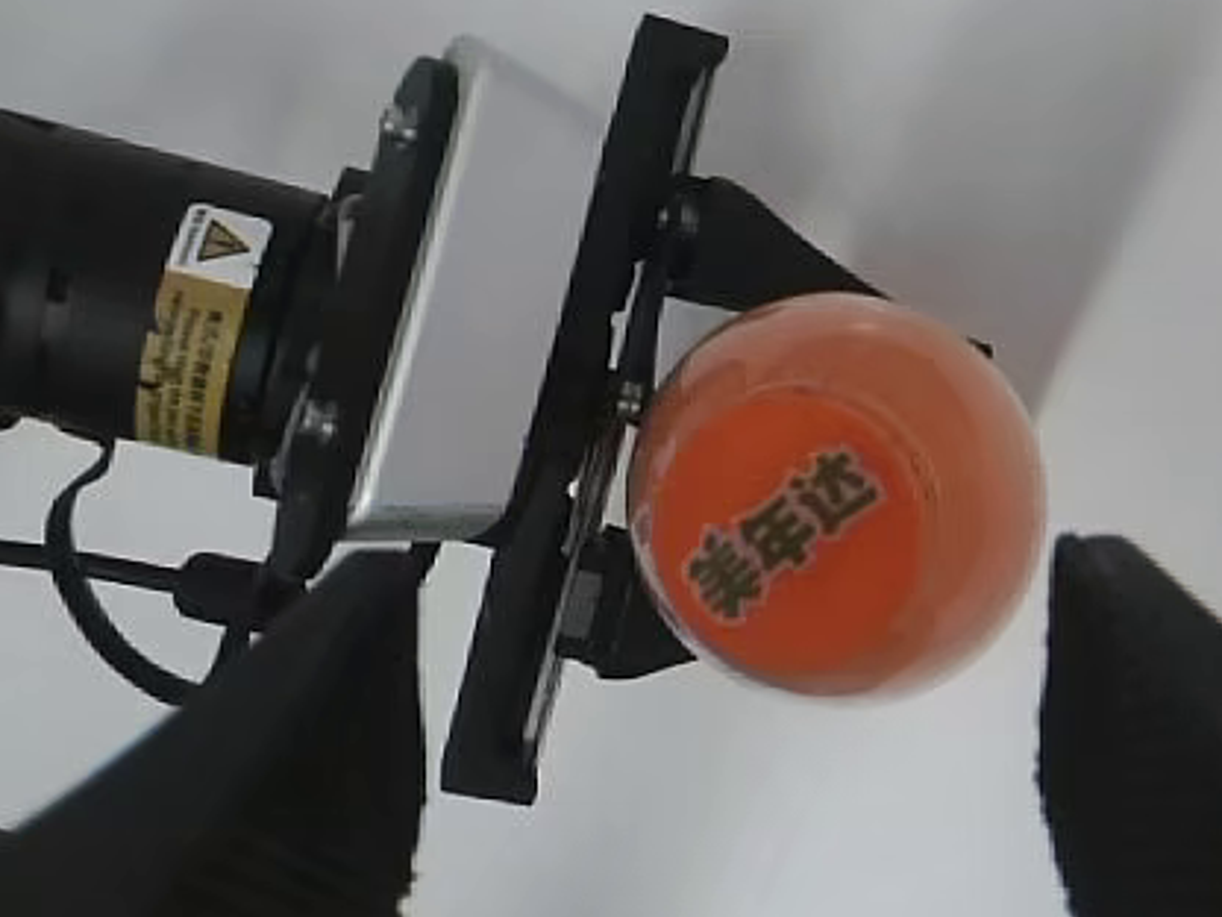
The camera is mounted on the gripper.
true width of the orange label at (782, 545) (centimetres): 3.0
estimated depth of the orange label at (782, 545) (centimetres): 14.9
